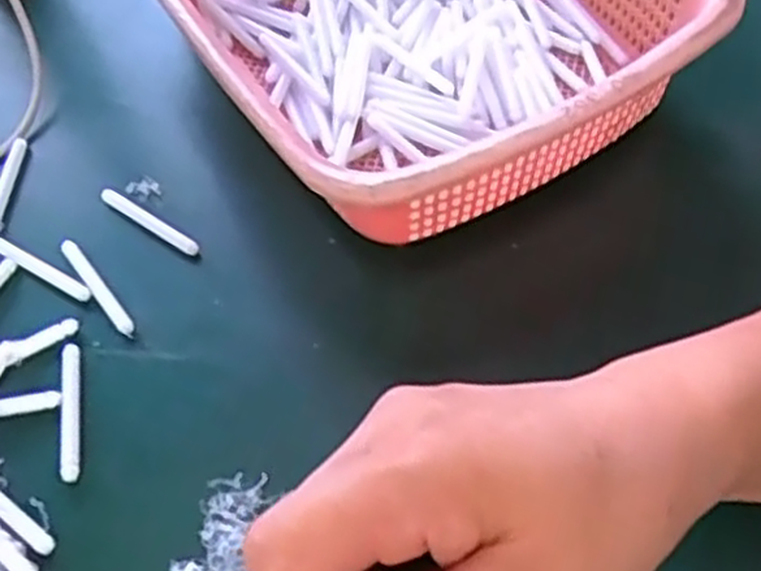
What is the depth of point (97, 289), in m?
0.38
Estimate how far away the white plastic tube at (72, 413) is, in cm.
34.8
